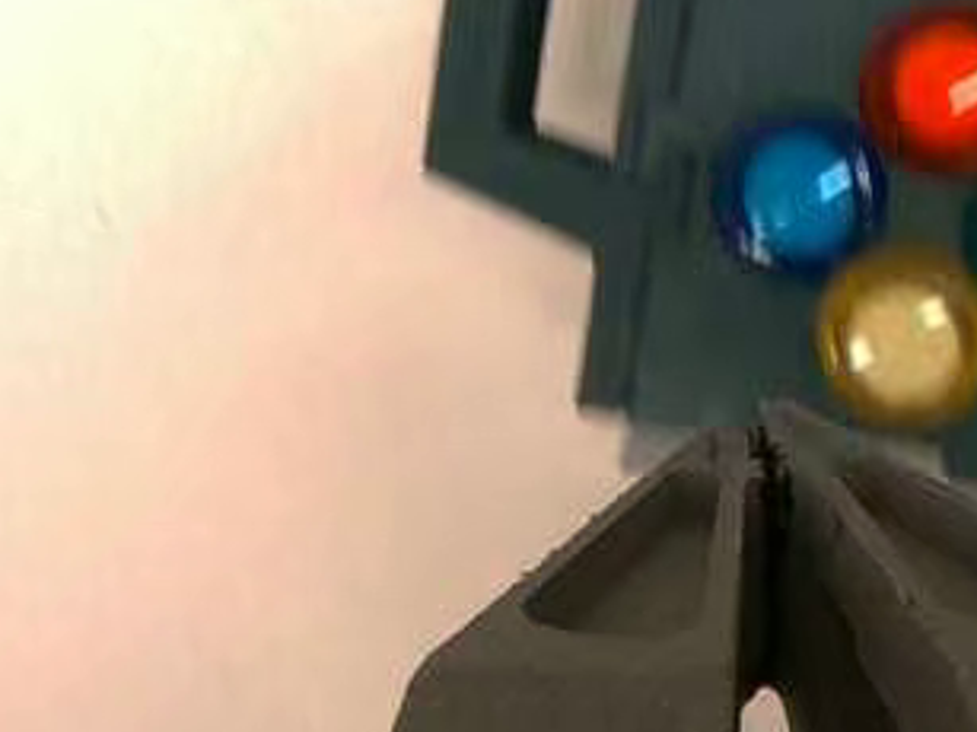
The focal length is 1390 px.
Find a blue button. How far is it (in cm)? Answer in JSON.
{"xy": [803, 173], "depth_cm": 24.7}
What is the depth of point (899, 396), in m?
0.250
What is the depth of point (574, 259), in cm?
35.2
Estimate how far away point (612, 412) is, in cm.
26.6
